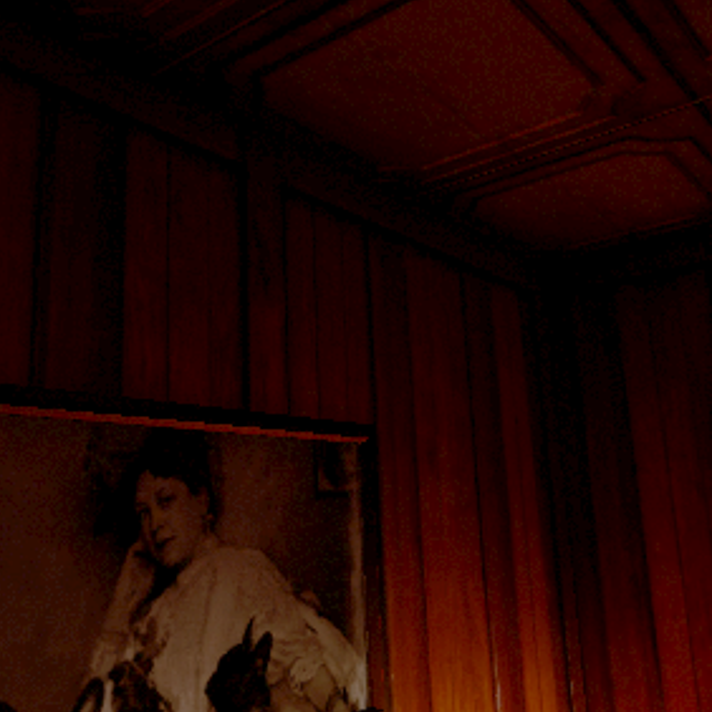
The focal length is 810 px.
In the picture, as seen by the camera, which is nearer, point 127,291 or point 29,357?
point 29,357

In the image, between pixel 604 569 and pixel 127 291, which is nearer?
pixel 127 291

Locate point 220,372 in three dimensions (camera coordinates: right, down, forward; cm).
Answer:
(-26, 3, 155)

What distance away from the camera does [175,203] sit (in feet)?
5.01

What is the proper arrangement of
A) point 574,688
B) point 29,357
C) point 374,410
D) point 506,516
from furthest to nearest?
point 574,688, point 506,516, point 374,410, point 29,357

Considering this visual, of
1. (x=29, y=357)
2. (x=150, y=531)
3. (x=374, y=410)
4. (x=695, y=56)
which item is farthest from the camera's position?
(x=374, y=410)

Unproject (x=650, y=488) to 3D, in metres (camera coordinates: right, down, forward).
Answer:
(0.91, 0.41, 2.50)

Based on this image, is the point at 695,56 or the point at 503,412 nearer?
the point at 695,56

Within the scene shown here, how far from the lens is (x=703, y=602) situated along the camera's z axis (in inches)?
93.2

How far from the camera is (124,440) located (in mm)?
1341

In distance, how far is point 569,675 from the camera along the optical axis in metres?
2.49

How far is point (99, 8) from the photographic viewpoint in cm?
133

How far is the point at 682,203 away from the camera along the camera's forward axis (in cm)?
229

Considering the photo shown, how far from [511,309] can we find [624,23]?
1238 mm

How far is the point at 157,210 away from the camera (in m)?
1.49

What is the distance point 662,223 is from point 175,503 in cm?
175

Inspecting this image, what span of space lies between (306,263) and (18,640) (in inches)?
38.1

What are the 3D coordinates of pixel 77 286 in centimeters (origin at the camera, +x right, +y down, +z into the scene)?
(-46, -11, 133)

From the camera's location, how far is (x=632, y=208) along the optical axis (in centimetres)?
231

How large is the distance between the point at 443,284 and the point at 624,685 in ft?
4.43

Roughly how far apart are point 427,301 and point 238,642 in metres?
1.07

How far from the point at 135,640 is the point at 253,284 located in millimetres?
716

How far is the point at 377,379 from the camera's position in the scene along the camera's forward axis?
195cm
